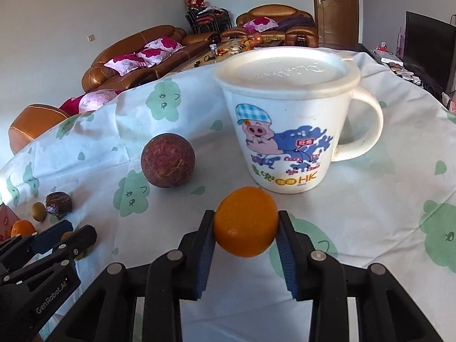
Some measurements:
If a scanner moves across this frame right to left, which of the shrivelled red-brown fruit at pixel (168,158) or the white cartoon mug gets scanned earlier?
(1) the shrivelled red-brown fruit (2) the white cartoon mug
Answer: 2
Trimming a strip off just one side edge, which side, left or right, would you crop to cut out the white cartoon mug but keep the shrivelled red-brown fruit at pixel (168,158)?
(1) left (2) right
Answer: 2
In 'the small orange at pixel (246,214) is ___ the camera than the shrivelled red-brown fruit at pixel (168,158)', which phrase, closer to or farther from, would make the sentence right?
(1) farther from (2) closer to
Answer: 2
